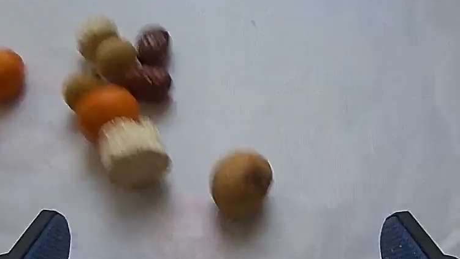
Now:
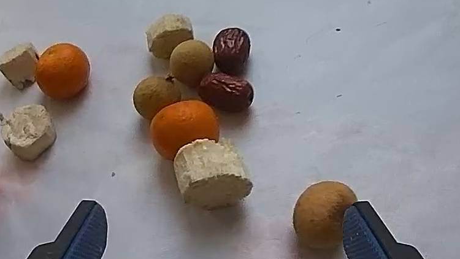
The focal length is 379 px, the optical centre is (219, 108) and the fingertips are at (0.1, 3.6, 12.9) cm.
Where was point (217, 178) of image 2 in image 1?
[137, 154]
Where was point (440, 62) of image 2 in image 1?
[357, 45]
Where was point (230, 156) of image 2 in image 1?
[149, 135]
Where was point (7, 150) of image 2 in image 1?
out of view
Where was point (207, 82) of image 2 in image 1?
[130, 76]
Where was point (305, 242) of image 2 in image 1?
[225, 211]
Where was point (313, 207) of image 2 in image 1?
[226, 174]
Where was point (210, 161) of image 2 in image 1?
[130, 139]
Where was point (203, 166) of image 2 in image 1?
[124, 144]
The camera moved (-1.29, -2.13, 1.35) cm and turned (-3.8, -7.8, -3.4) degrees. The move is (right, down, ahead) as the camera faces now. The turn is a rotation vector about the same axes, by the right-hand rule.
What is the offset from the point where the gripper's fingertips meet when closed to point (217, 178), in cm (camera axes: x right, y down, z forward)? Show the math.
Match in image 1: (137, 154)
Lens distortion: small
With the camera's turn undone = (137, 154) rotated by (3.8, 7.8, 3.4) degrees = (188, 125)
Disparity in y = 125 - 178 = -53 px
Pixels from centre = 125 - 108 = 17 px
Depth = (focal length * move down - pixels from centre * move ahead) / disparity = (379 * (-2.13) - 17 * 1.35) / (-53) = (-807.27 - 22.95) / (-53) = -830.22 / (-53) = 15.7 cm
Right of the camera = (x - centre x) * depth / focal length = (217 - 219) * 15.7 / 379 = -0.1 cm
Down from the camera = (y - centre y) * depth / focal length = (178 - 108) * 15.7 / 379 = 2.9 cm
From the fingertips = (right, down, depth) - fingertips = (-0.1, 2.9, 15.7) - (0.1, 3.6, 12.9) = (-0.2, -0.7, 2.8) cm
Is that point where the fingertips would close? no
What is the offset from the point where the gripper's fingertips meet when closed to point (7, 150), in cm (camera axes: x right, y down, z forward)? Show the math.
Match in image 1: out of view, so can't triangulate
Depth ~ 20.0 cm
Right of the camera ~ -12.7 cm
Down from the camera ~ 2.5 cm
From the fingertips = (right, down, depth) - fingertips = (-12.7, 2.5, 20.0) - (0.1, 3.6, 12.9) = (-12.8, -1.1, 7.1) cm
Is that point where the fingertips would close? no
